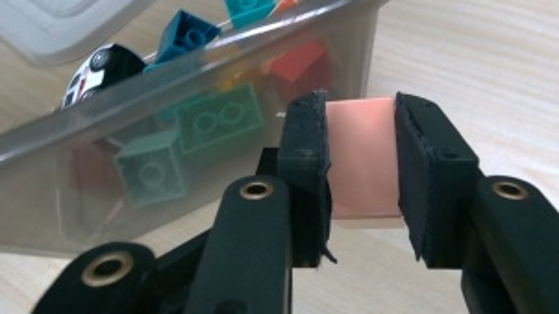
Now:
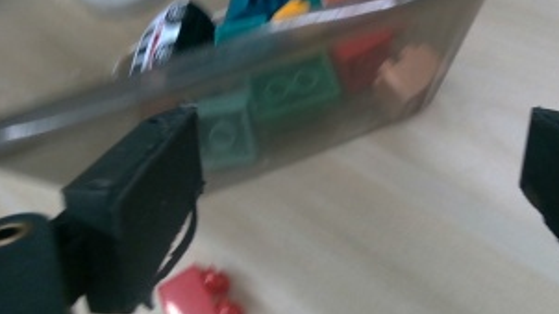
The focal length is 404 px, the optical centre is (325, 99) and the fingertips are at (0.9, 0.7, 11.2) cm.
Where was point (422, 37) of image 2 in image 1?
[334, 57]
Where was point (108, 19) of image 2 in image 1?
[42, 67]
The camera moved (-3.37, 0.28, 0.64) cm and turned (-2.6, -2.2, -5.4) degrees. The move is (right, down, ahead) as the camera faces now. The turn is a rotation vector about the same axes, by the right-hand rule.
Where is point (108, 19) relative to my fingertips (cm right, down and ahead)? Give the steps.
In image 1: (42, 67)
Lens distortion: small
Corrected for the turn = (42, 67) rotated by (2.6, 2.2, 5.4) degrees = (68, 24)
Shift in x = 68 - 108 = -40 px
Pixels from centre = 68 - 325 = -257 px
Depth = (focal length × move right - pixels from centre × move ahead) / shift = (404 × (-3.37) - (-257) × 0.64) / (-40) = (-1361.48 - (-164.48)) / (-40) = -1197 / (-40) = 29.9 cm
Right of the camera = (x - centre x) × depth / focal length = (108 - 325) × 29.9 / 404 = -16.1 cm
Down from the camera = (y - centre y) × depth / focal length = (19 - 99) × 29.9 / 404 = -5.9 cm
Offset = (right, down, depth) - fingertips = (-16.1, -5.9, 29.9) - (0.9, 0.7, 11.2) = (-17.0, -6.6, 18.7) cm
Would closing now pinch that exact spot? no
